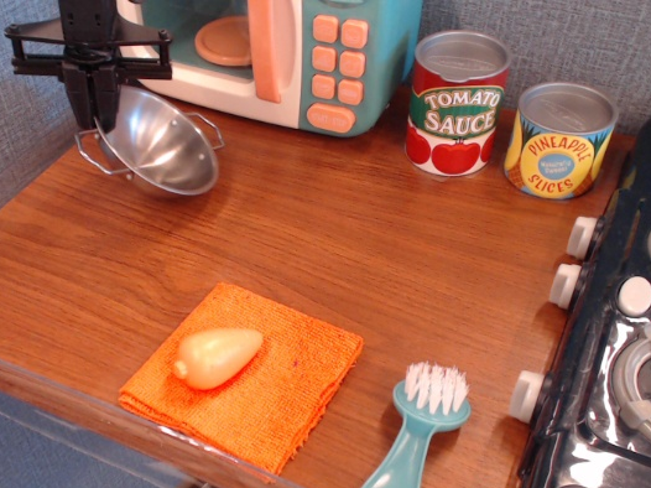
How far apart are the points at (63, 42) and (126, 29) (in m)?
0.041
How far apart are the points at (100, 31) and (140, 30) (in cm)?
2.8
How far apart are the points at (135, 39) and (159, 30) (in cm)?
1.9
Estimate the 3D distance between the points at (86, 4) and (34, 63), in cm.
5.9
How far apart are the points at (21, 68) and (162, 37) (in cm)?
9.4
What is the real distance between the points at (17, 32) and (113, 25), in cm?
5.9
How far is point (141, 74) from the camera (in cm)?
49.3
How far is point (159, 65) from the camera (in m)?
0.489
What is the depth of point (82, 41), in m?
0.467
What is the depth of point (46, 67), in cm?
48.5
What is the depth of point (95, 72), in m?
0.490
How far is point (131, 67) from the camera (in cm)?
48.9
